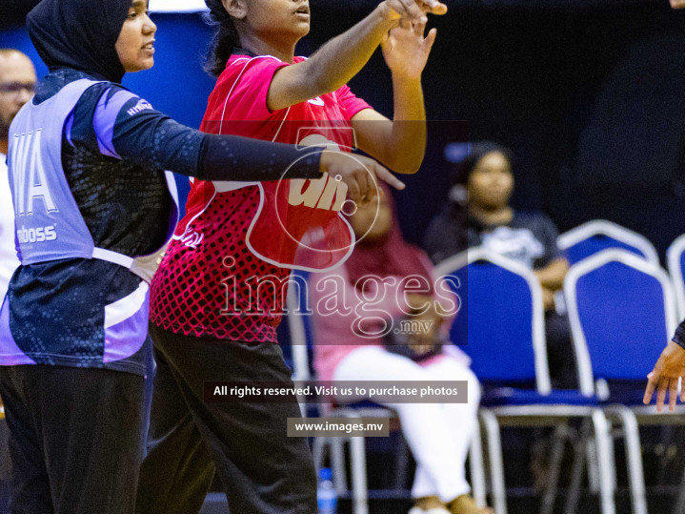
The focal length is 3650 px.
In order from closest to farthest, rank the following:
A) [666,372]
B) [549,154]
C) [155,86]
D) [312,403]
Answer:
1. [666,372]
2. [312,403]
3. [155,86]
4. [549,154]

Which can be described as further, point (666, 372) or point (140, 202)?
point (666, 372)

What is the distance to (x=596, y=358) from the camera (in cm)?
1436

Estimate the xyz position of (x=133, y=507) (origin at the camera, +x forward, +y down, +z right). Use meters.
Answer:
(6.57, 0.45, -0.38)

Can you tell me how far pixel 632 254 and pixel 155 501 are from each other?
8476mm

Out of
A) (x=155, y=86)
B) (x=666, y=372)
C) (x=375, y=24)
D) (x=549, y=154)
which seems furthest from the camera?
(x=549, y=154)

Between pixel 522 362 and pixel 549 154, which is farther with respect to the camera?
pixel 549 154

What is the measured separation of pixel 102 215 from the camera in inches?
253

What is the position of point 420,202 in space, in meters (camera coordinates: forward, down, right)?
(20.77, -0.31, 0.44)

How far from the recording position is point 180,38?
1880 cm

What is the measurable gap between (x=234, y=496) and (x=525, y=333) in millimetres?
7515

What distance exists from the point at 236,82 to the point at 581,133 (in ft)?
50.7

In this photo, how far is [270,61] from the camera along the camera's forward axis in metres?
6.65

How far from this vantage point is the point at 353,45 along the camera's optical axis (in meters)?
6.08

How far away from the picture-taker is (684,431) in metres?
16.1

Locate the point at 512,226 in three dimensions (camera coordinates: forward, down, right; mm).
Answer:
(15627, -130, 726)

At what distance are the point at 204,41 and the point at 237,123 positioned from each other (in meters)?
12.0

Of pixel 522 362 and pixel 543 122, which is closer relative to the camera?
pixel 522 362

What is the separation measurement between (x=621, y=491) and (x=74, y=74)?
8650 millimetres

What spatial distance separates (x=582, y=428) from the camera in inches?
564

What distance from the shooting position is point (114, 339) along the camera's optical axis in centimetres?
635

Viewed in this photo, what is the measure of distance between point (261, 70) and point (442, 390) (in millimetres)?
4329

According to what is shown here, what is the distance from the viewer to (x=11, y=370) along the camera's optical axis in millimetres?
6642
